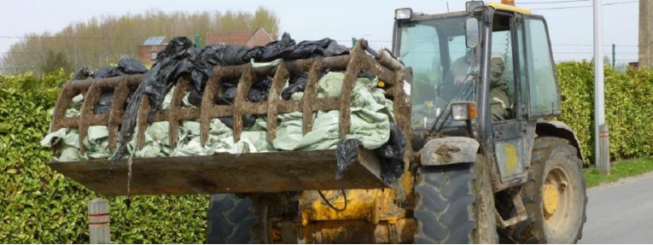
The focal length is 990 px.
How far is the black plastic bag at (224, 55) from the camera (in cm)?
685.5
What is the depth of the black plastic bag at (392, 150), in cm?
641.4
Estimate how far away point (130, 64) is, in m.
7.18
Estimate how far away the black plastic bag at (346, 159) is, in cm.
605.1
